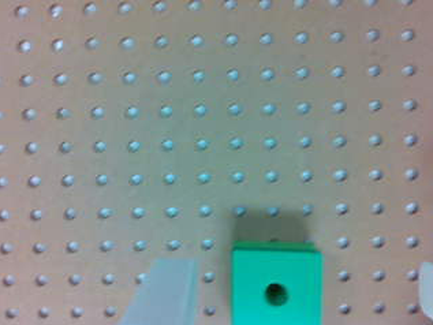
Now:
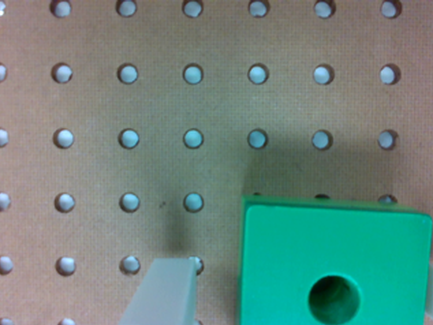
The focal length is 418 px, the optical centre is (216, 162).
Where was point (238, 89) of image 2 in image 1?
[228, 185]
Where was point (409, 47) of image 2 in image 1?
[315, 162]
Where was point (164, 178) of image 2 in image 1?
[191, 232]
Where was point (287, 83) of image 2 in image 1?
[253, 182]
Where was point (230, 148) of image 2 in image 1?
[225, 215]
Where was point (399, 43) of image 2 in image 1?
[310, 160]
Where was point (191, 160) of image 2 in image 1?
[205, 222]
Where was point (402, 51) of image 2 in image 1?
[312, 164]
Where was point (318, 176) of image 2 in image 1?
[271, 229]
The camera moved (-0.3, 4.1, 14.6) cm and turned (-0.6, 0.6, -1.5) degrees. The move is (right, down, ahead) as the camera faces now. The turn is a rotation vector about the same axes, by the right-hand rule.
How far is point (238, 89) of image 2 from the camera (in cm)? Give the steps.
In image 1: (228, 185)
Lens distortion: small
With the camera's turn undone = (228, 185) rotated by (0.6, -0.6, 1.5) degrees = (223, 181)
Shift in y = 181 - 89 = 92 px
Pixels from centre = 181 - 162 = 19 px
Depth = (focal length * move down - pixels from centre * move ahead) / shift = (418 * 4.1 - 19 * 14.6) / 92 = (1713.8 - 277.4) / 92 = 1436.4 / 92 = 15.6 cm
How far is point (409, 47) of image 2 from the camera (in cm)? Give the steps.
In image 1: (315, 162)
Lens distortion: small
With the camera's turn undone = (315, 162) rotated by (0.6, -0.6, 1.5) degrees = (310, 160)
Shift in y = 160 - 47 = 113 px
Pixels from centre = 160 - 162 = -2 px
Depth = (focal length * move down - pixels from centre * move ahead) / shift = (418 * 4.1 - (-2) * 14.6) / 113 = (1713.8 - (-29.2)) / 113 = 1743 / 113 = 15.4 cm
